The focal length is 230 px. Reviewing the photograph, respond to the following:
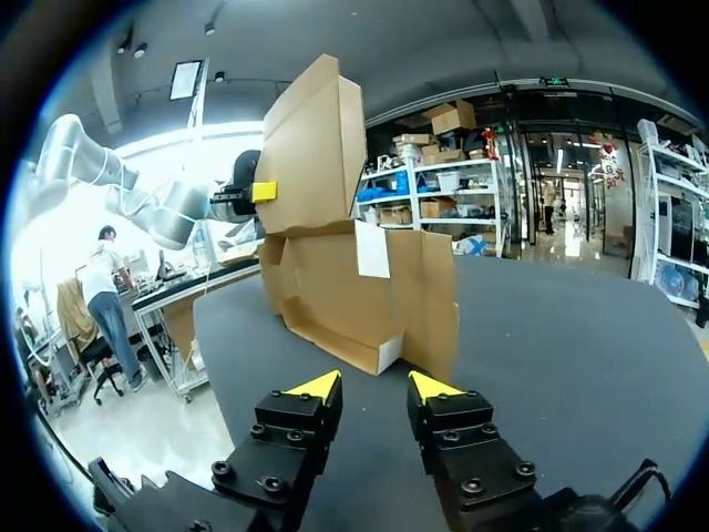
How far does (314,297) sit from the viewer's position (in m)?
0.33

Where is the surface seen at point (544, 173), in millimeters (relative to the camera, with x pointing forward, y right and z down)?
(3987, 4142, -2660)

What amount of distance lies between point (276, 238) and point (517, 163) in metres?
2.75

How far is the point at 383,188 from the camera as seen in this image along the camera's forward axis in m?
3.44

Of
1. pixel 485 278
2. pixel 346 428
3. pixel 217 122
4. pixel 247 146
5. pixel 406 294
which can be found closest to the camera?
pixel 346 428

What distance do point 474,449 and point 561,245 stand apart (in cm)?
543.1

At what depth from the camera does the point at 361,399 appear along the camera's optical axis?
0.649 feet

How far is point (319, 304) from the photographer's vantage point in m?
0.33

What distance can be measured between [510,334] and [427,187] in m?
3.07

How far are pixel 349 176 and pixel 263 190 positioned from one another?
0.515 feet

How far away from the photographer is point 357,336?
0.29 m

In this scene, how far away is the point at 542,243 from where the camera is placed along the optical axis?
394.9 centimetres

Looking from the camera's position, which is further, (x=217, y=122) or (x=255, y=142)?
(x=255, y=142)

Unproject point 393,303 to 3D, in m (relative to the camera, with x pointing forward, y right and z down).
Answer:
(0.225, 0.021, 0.018)

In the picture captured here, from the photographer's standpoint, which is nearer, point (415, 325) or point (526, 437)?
point (526, 437)

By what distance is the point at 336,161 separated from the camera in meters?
0.17

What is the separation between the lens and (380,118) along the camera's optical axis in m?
3.31

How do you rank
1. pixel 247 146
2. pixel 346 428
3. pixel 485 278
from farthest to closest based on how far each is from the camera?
pixel 247 146 > pixel 485 278 > pixel 346 428

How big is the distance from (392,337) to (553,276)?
0.44 metres

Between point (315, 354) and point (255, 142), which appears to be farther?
point (255, 142)

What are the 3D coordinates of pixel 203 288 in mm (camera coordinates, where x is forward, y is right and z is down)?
(1134, -1012, 27)

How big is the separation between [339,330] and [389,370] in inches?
4.22

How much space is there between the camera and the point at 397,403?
0.611ft
